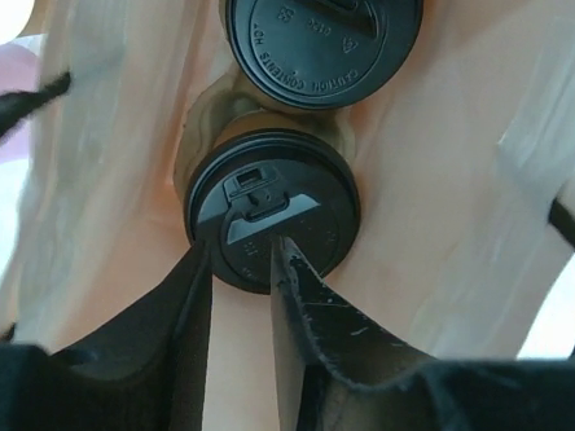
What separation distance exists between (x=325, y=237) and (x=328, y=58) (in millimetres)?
81

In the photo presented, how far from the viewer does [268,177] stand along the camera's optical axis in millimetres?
240

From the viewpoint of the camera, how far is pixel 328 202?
0.813ft

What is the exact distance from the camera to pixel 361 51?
0.215 metres

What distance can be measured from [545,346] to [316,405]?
34.5cm

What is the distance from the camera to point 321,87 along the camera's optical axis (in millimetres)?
221

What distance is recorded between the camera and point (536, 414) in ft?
0.108

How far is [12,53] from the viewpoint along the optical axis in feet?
1.495

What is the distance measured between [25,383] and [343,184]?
0.220 m

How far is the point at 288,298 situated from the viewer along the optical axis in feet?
0.345

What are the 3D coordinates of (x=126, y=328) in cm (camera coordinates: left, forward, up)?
(2.5, 8.6, -1.7)

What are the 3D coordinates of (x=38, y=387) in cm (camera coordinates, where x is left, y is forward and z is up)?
(1.5, 3.3, -1.0)

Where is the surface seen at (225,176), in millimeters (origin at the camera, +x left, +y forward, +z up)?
(27, 238, 17)

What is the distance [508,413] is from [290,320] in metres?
0.066

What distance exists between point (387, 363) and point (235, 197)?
0.577ft

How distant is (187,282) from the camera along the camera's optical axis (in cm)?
11.0

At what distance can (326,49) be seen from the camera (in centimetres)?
21.5
